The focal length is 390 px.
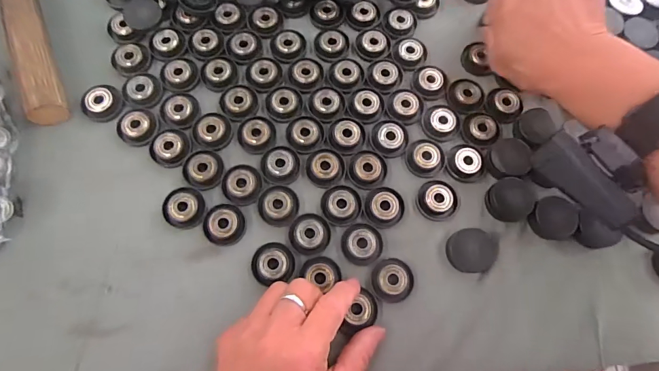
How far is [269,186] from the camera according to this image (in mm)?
314

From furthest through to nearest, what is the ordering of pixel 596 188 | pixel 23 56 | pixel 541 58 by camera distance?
pixel 23 56 → pixel 541 58 → pixel 596 188

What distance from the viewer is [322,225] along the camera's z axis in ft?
0.994

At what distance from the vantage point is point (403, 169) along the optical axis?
326 mm

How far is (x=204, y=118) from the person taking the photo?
32.5 centimetres

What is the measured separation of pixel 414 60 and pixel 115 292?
1.015 feet

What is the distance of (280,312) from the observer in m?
0.250

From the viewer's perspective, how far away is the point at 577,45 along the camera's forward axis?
0.868 feet

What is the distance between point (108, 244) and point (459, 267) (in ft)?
0.872

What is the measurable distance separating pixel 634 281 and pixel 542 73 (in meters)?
0.180

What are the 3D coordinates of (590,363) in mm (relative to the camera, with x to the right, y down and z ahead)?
(190, 129, 285)

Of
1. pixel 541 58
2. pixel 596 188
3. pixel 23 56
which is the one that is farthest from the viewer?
pixel 23 56

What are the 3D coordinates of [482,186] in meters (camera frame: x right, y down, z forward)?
(0.126, 0.001, 0.325)

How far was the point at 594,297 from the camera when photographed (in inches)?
11.73

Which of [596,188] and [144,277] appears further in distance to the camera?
[144,277]

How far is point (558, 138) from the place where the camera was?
0.253 m

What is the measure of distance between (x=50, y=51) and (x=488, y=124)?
373mm

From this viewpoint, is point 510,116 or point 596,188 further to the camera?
point 510,116

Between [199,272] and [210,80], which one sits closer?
[199,272]

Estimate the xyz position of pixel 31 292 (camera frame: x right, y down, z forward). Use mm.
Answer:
(-220, 79, 289)

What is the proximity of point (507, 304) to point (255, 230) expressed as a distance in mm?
200

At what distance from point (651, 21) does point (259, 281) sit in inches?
16.76

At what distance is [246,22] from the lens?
1.180 ft
